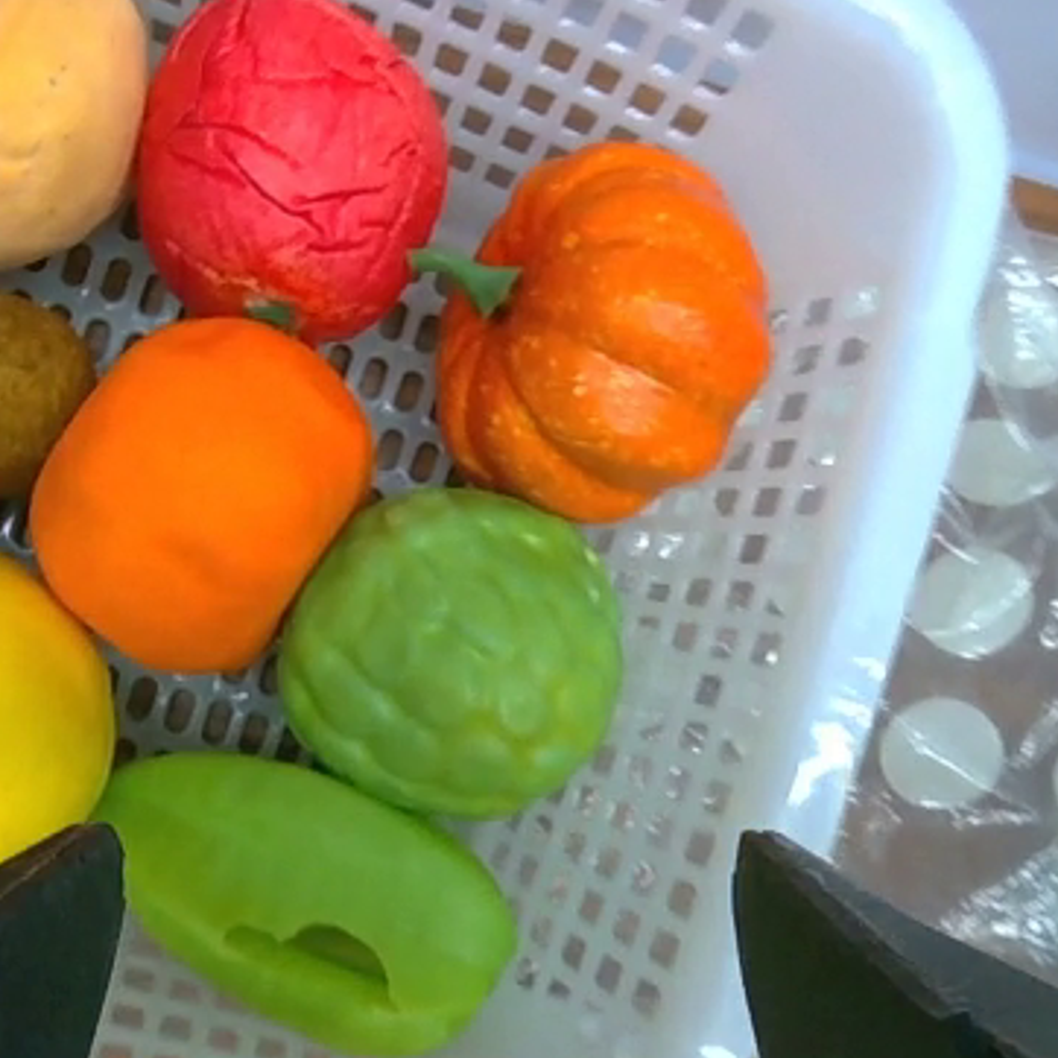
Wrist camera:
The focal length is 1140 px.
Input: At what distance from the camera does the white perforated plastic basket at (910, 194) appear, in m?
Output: About 0.219 m from the camera.
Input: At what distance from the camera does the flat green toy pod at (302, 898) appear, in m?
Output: About 0.240 m from the camera.
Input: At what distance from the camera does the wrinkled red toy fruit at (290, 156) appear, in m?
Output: About 0.222 m from the camera.
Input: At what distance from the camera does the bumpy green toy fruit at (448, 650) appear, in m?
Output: About 0.228 m from the camera.
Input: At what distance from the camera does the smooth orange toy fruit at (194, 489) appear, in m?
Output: About 0.216 m from the camera.
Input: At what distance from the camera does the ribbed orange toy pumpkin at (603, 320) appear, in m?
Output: About 0.225 m from the camera.
